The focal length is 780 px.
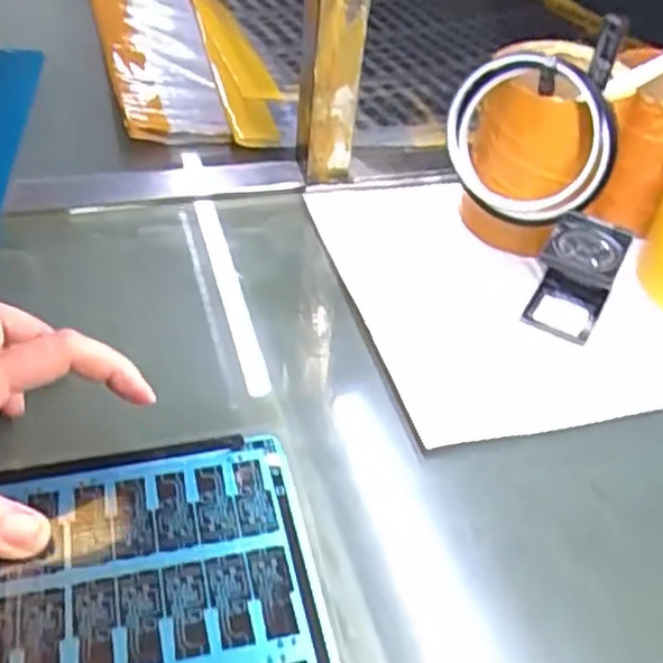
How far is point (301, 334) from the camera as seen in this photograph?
60.1cm

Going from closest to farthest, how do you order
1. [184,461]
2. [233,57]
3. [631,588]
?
1. [631,588]
2. [184,461]
3. [233,57]

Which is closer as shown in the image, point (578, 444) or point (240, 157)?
point (578, 444)

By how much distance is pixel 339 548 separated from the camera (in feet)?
1.05

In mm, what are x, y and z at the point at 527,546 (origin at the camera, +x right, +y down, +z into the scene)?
(81, 89, 319)

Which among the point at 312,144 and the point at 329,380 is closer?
the point at 312,144

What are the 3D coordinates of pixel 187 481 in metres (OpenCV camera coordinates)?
(-0.061, 0.064, 0.331)

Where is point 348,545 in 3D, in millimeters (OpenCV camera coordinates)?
(7, 88, 320)

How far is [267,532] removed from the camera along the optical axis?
1.034ft

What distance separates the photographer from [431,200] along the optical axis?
522 millimetres

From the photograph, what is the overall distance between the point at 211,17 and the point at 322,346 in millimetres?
486

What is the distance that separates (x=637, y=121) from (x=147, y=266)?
299mm

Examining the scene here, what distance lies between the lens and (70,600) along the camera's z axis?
28.8 centimetres

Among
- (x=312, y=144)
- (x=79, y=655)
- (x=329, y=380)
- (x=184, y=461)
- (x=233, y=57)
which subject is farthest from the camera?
(x=233, y=57)

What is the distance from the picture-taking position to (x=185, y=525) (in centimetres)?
31.3

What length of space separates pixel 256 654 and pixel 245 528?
53 millimetres

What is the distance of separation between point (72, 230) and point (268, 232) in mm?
117

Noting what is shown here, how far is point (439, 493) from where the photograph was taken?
1.114 feet

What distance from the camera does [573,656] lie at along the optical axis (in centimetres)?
29.0

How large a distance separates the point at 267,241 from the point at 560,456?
0.22 meters

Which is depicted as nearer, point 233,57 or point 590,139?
point 590,139

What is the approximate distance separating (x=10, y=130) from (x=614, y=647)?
584mm

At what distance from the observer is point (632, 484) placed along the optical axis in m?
0.34
